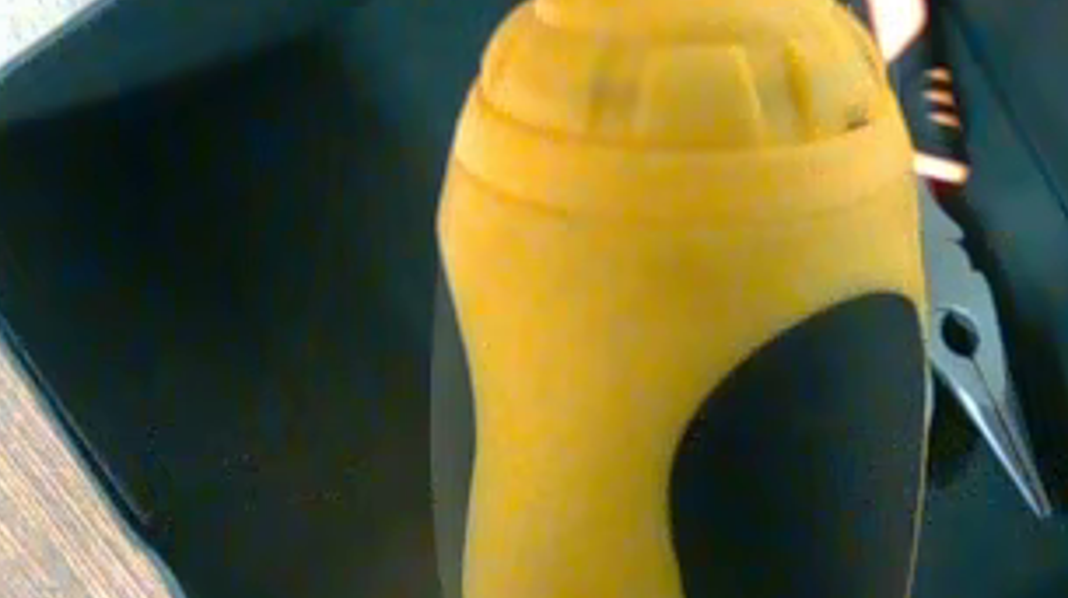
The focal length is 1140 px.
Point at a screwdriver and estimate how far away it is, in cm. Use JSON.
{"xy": [684, 285], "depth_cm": 6.1}
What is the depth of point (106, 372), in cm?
20.7
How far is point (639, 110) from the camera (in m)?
0.06
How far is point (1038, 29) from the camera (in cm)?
20.2
